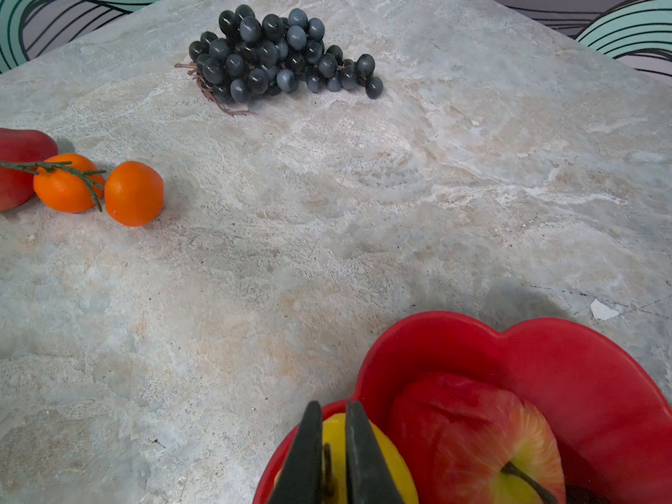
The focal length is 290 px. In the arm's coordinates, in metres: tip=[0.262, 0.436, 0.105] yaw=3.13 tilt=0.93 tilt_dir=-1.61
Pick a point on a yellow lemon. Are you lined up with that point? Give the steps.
Yellow lemon: at (400, 469)
Going straight down, the gripper lands at: (323, 412)
Gap right in the picture ≈ 0.025 m
Gap up in the picture ≈ -0.016 m
Picture right, in the arm's axes = (cos(yaw), sin(yaw)) = (cos(3.13), sin(3.13)) = (-1.000, 0.012)
Picture up, in the arm's axes = (-sin(yaw), cos(yaw)) = (-0.012, -1.000)
Move = gap right · picture right + gap up · picture up = 0.025 · (-1.000, 0.012) + (-0.016) · (-0.012, -1.000) = (-0.025, 0.016) m
Target = tip + move = (0.262, 0.436) + (-0.025, 0.016) = (0.237, 0.452) m
Length of the move = √((-0.025)² + 0.016²) = 0.030 m
Lined up (within 0.02 m)? 0.030 ≥ 0.02, so no
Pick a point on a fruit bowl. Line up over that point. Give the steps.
Fruit bowl: at (576, 355)
Going straight down, the gripper lands at: (323, 412)
Gap right in the picture ≈ 0.139 m
Gap up in the picture ≈ 0.026 m
Picture right, in the arm's axes = (cos(yaw), sin(yaw)) = (cos(3.13), sin(3.13)) = (-1.000, 0.012)
Picture up, in the arm's axes = (-sin(yaw), cos(yaw)) = (-0.012, -1.000)
Move = gap right · picture right + gap up · picture up = 0.139 · (-1.000, 0.012) + 0.026 · (-0.012, -1.000) = (-0.139, -0.024) m
Target = tip + move = (0.262, 0.436) + (-0.139, -0.024) = (0.123, 0.412) m
Length of the move = √((-0.139)² + (-0.024)²) = 0.141 m
Lined up already (within 0.02 m)? 0.141 ≥ 0.02, so no
